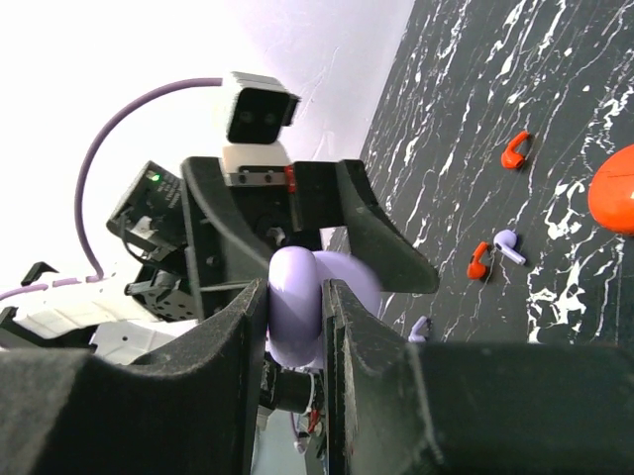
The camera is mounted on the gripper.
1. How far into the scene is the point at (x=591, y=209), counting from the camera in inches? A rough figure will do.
9 in.
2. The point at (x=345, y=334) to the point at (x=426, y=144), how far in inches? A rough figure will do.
18 in.
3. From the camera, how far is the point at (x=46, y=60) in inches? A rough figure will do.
27 in.
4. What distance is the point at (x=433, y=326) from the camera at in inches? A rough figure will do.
14 in.
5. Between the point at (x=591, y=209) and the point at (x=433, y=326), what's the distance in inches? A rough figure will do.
7 in.
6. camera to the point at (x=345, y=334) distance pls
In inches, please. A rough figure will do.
4 in.
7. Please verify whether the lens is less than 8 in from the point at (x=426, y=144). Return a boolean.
False
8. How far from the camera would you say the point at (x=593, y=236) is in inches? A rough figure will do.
9 in.
